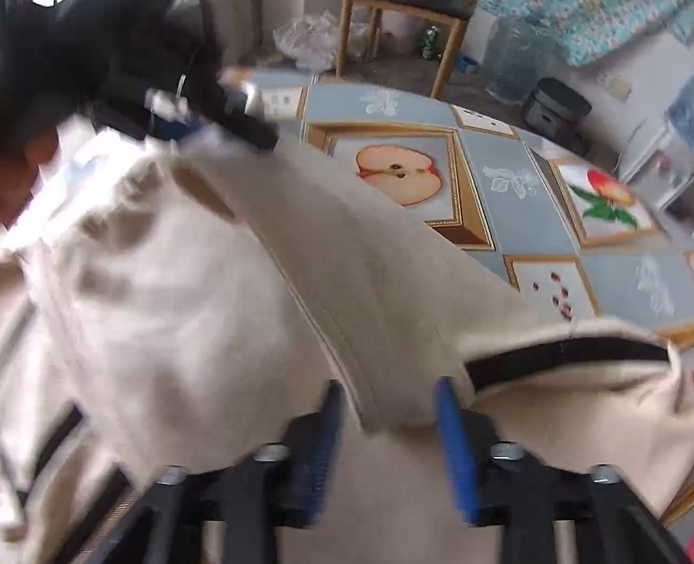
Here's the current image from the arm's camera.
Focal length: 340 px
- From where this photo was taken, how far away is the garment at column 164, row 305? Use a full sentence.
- The garment at column 164, row 305 sits 5.9 in from the camera.
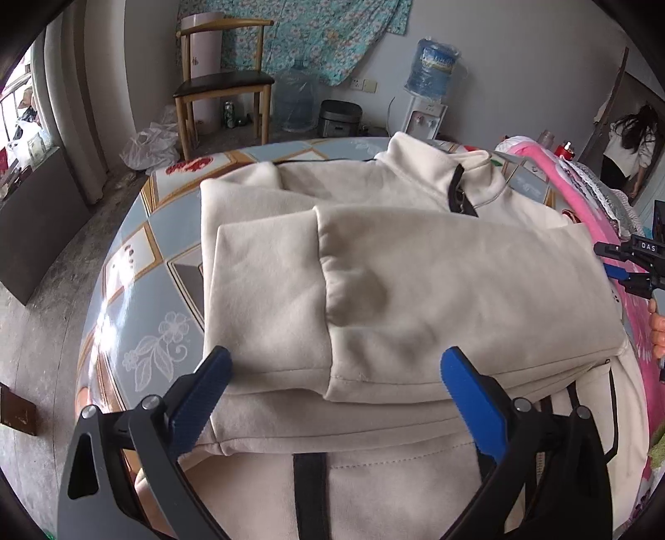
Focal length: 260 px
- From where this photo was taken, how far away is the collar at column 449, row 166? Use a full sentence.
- The collar at column 449, row 166 sits 9.3 in from the camera.
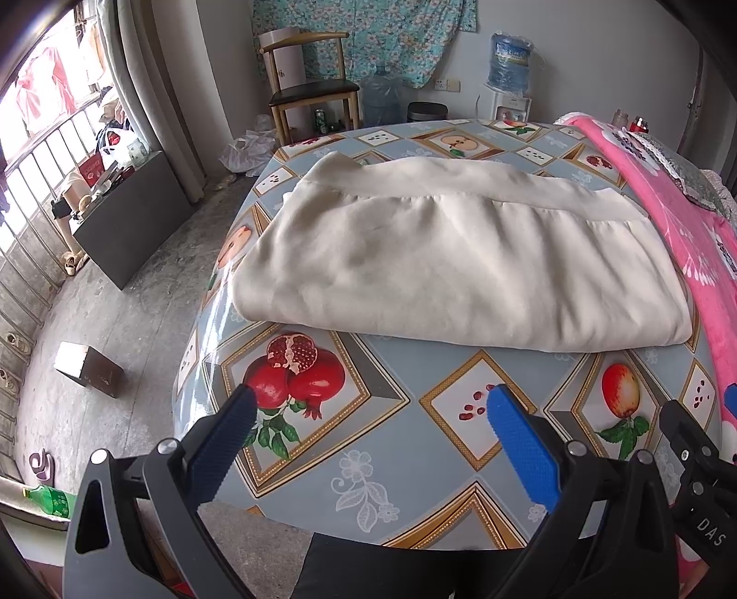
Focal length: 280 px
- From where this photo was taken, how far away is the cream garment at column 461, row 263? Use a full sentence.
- The cream garment at column 461, row 263 sits 8.8 in from the camera.
